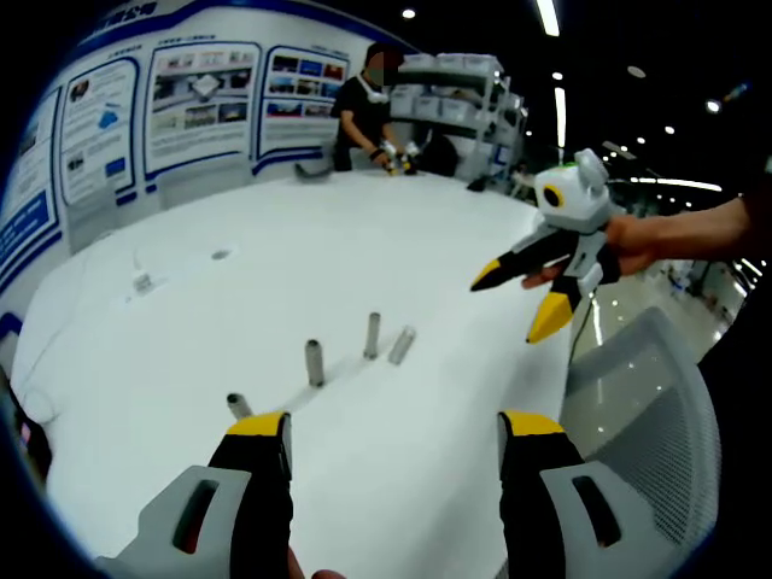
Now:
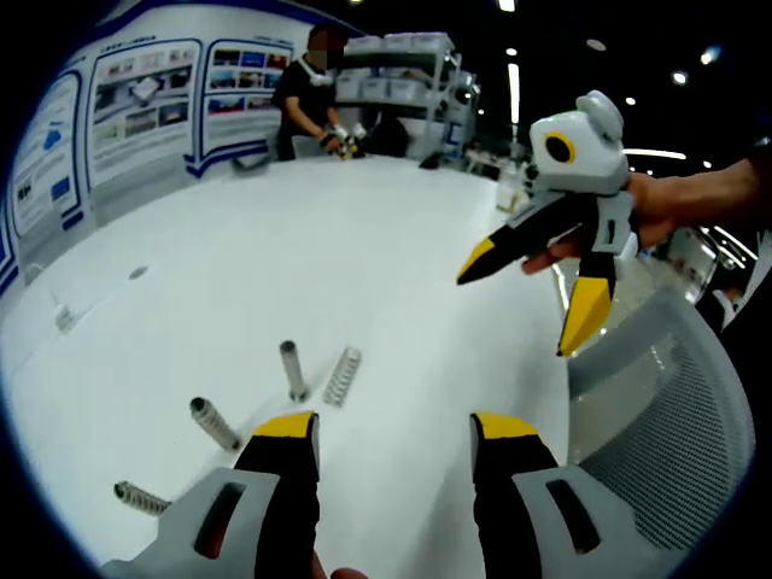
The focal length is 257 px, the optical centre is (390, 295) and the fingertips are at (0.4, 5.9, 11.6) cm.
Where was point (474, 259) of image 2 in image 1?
[484, 274]
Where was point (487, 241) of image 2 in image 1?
[495, 262]
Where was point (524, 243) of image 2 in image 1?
[523, 265]
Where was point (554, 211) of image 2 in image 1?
[548, 242]
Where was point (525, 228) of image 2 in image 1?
[525, 254]
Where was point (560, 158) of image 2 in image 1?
[553, 204]
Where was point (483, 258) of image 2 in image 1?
[491, 274]
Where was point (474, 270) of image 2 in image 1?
[484, 282]
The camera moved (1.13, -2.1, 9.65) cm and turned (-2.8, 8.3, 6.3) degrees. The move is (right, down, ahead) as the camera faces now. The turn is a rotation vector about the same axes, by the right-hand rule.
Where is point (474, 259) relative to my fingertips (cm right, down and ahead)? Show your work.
In image 1: (484, 274)
Lens distortion: too large to triangulate
Estimated depth ≈ 21.0 cm
Right of the camera ≈ 7.2 cm
Down from the camera ≈ -3.1 cm
From the fingertips = (right, down, depth) - fingertips = (7.2, -3.1, 21.0) - (0.4, 5.9, 11.6) = (6.8, -9.0, 9.4) cm
If I closed now, would that point be between the fingertips? no
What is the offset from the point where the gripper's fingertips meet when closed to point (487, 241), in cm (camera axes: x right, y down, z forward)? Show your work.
In image 1: (495, 262)
Lens distortion: too large to triangulate
Estimated depth ≈ 20.8 cm
Right of the camera ≈ 8.4 cm
Down from the camera ≈ -4.7 cm
From the fingertips = (right, down, depth) - fingertips = (8.4, -4.7, 20.8) - (0.4, 5.9, 11.6) = (8.0, -10.6, 9.2) cm
If I closed now, would that point be between the fingertips? no
